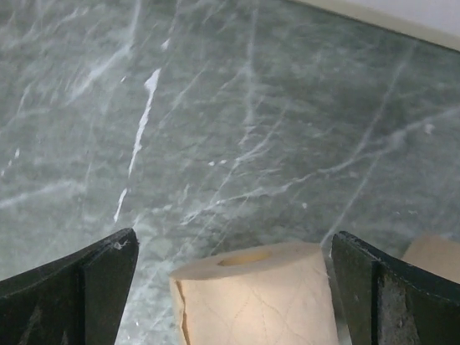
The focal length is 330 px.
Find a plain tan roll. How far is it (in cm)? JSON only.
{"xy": [254, 311], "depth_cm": 19.5}
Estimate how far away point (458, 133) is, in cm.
31.3
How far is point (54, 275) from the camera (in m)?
0.090
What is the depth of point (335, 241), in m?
0.144
